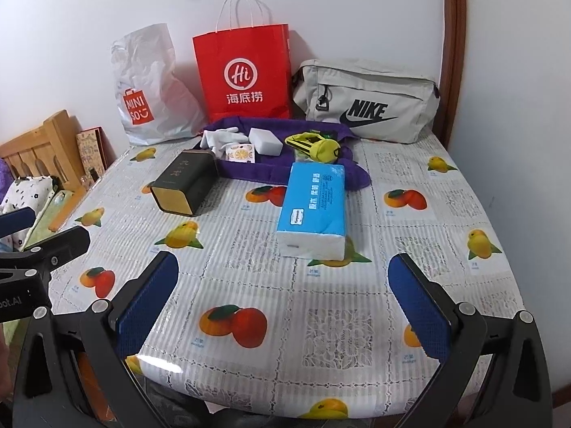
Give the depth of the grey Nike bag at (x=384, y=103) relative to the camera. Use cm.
Close to 53 centimetres.
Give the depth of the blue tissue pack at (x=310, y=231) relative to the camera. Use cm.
Close to 30 centimetres.
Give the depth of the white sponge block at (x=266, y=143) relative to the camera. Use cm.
Close to 51 centimetres.
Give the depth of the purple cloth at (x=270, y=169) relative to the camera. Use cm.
Close to 46 centimetres.
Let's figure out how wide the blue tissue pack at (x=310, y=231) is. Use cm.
Probably around 8 centimetres.
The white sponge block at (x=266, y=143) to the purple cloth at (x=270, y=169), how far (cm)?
My estimate is 8 centimetres.
